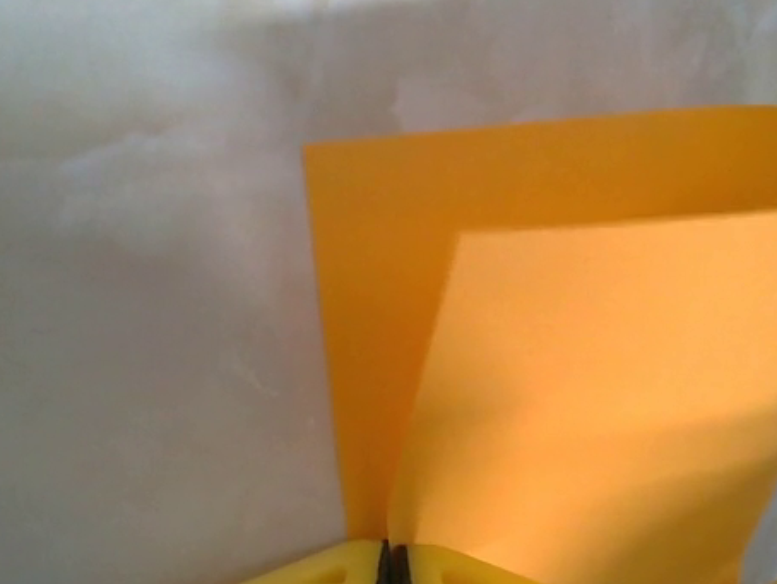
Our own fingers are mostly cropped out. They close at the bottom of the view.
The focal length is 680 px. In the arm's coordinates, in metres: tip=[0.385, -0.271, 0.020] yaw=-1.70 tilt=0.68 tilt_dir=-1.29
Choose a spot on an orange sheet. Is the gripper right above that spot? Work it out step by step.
Orange sheet: pixel (591, 319)
Where the gripper would land: (382, 564)
Error right in the image ≈ 0.027 m
Error up in the image ≈ 0.035 m
Image right, in the arm's axes = (cos(yaw), sin(yaw)) = (cos(-1.70), sin(-1.70)) = (-0.129, -0.992)
Image up, in the arm's axes = (-sin(yaw), cos(yaw)) = (0.992, -0.129)
Move = error right * image right + error up * image up = 0.027 * (-0.129, -0.992) + 0.035 * (0.992, -0.129) = (0.031, -0.031) m
Target = tip + move = (0.385, -0.271) + (0.031, -0.031) = (0.416, -0.302) m
Length of the move = sqrt(0.031^2 + (-0.031)^2) = 0.044 m
Lined up (within 0.02 m)? 0.044 >= 0.02, so no
